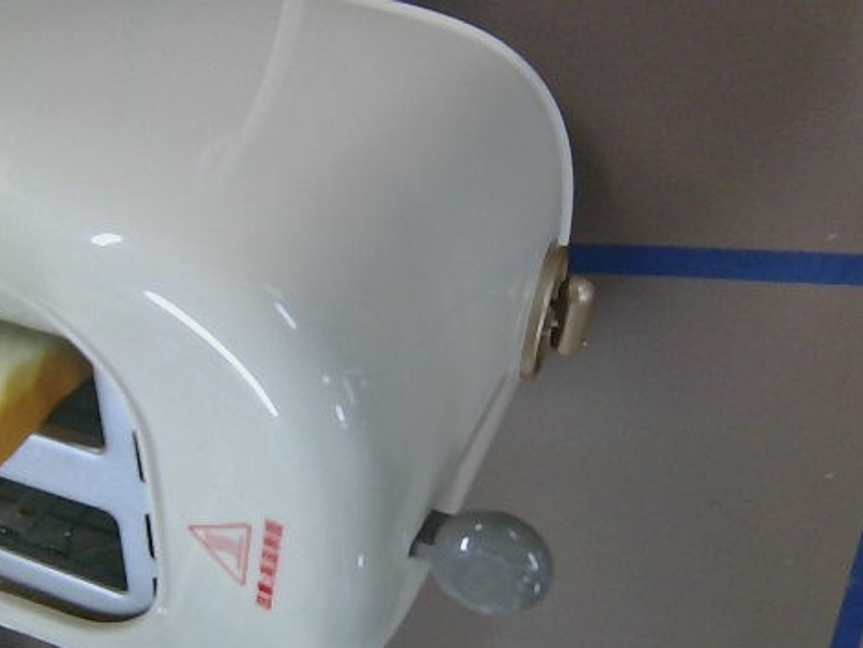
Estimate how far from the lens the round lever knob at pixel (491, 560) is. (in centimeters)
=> About 16.1 centimeters
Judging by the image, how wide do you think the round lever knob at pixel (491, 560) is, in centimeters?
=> About 2.3 centimeters
